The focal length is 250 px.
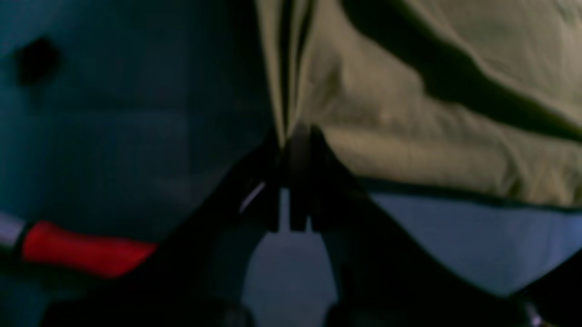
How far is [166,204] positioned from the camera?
4.73 inches

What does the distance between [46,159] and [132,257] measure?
0.056 meters

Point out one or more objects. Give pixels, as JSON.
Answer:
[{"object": "t-shirt", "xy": [409, 136]}]

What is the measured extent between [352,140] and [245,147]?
6.4 cm

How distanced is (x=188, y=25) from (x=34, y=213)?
0.109m

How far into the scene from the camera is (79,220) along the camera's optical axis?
0.362 feet

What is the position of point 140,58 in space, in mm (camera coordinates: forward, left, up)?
(114, 72, 50)

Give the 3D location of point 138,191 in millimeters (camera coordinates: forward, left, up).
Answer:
(117, 74, -12)

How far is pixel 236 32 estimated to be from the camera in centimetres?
12.5

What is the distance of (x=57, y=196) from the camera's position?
10.7 centimetres

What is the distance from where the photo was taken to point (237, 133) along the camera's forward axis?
12.8 cm

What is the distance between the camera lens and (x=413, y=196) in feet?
0.555

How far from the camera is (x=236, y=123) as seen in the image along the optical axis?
0.419 feet

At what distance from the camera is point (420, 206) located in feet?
0.563

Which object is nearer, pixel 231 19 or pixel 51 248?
pixel 51 248

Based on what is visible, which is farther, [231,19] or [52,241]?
[231,19]

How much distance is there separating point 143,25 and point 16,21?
4.9 centimetres
